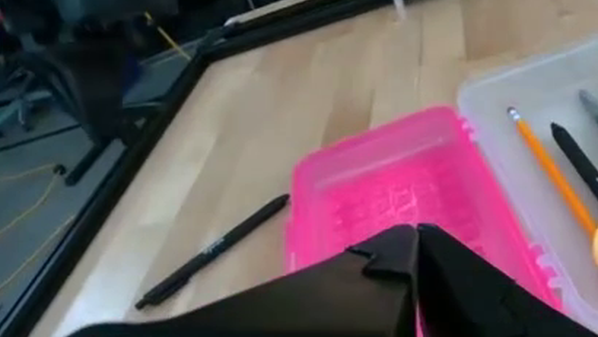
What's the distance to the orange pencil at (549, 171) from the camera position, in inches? 11.3
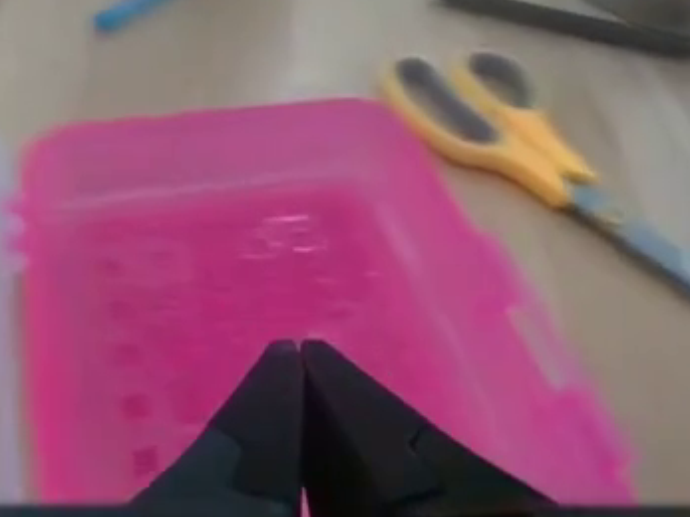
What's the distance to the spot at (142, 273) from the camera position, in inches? 8.1
